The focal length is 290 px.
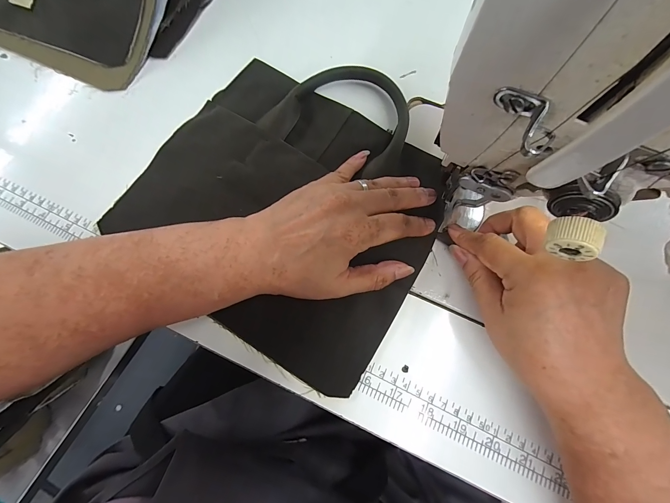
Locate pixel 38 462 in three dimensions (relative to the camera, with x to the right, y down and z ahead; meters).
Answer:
(-0.440, 0.311, 0.440)

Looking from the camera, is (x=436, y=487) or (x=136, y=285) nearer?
(x=136, y=285)

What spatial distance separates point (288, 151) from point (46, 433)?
587mm

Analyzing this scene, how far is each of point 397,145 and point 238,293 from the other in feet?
0.603

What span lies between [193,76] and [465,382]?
0.399 meters

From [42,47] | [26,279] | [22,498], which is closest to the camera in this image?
[26,279]

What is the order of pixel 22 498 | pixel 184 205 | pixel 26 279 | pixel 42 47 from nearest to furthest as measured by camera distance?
pixel 26 279 < pixel 184 205 < pixel 42 47 < pixel 22 498

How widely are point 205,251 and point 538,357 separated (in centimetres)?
21.7

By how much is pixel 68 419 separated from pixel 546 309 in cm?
64.5

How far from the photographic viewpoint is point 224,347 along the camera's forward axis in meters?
0.227

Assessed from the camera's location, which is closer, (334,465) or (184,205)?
(184,205)

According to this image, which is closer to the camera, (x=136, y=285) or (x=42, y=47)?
(x=136, y=285)

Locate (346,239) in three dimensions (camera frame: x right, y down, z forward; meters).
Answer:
(0.008, -0.008, 0.196)

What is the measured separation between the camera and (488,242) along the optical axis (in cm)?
20.2

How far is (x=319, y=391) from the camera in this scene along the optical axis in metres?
0.221

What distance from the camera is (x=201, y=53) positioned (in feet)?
1.028

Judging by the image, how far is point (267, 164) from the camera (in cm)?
26.2

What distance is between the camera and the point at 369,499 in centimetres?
29.8

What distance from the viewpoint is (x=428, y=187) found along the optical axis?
0.845ft

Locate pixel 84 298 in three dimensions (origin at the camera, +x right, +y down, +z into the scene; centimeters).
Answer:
(-14.6, 2.7, 17.3)

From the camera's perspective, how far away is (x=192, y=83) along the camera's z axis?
328mm

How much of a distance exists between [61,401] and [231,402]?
0.366 meters

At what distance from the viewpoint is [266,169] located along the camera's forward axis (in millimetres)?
261
